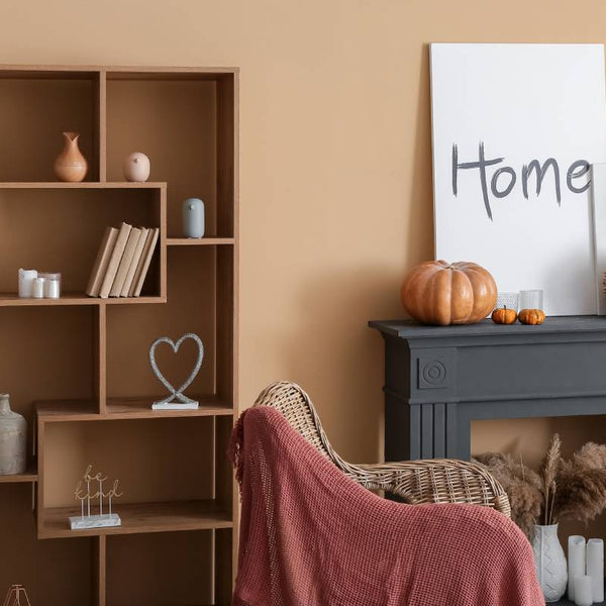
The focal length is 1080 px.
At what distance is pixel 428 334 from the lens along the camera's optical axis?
3305 millimetres

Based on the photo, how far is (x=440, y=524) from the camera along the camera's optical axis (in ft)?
7.93

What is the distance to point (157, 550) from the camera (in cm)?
360

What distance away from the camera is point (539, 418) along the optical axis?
383 centimetres

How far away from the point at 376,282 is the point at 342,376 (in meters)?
0.34

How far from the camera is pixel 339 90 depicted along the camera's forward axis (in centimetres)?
358

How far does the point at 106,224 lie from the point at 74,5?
2.27 feet

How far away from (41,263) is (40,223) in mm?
125

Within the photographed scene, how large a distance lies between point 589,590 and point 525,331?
92 centimetres

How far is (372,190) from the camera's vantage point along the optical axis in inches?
143

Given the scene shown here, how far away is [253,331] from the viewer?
3.58 metres

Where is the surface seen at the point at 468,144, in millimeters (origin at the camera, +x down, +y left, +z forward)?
(-530, -554, 3631)

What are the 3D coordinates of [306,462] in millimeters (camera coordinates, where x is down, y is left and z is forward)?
(380, -8, 2584)

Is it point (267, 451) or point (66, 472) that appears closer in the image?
point (267, 451)

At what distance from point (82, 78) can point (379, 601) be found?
1.86m

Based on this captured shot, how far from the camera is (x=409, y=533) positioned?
244 cm

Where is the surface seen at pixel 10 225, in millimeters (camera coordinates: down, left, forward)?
(-243, 919, 3402)

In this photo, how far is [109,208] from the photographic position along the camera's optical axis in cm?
348

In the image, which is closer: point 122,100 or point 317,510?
point 317,510

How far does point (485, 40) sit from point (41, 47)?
1.46m

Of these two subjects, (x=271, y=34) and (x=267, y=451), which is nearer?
(x=267, y=451)
